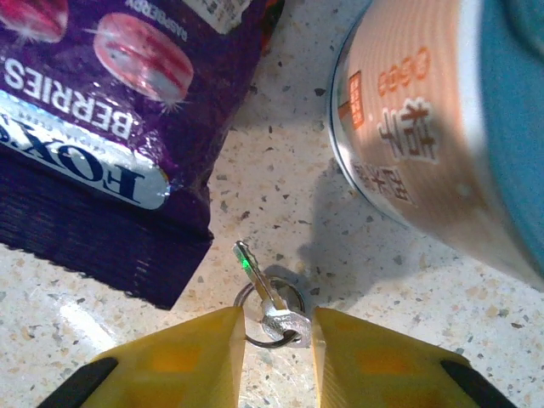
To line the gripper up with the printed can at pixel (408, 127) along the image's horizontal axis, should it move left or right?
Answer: right
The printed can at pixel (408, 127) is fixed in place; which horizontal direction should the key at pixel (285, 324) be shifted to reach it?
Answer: right
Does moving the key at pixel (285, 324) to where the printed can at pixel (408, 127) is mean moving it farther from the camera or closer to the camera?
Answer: closer
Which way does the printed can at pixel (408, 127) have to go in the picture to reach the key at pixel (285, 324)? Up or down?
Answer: down
